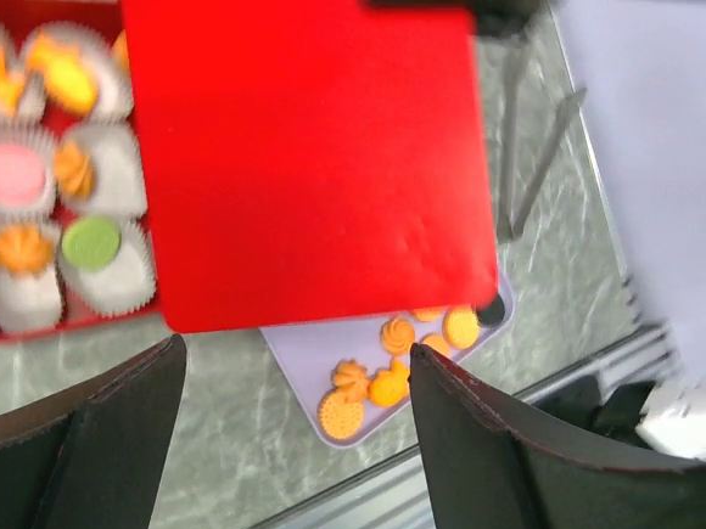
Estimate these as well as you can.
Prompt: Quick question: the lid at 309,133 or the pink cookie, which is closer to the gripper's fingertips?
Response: lid

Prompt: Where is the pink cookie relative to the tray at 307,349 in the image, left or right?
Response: left

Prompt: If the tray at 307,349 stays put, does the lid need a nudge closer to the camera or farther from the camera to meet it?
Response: farther

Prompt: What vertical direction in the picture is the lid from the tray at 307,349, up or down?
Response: up

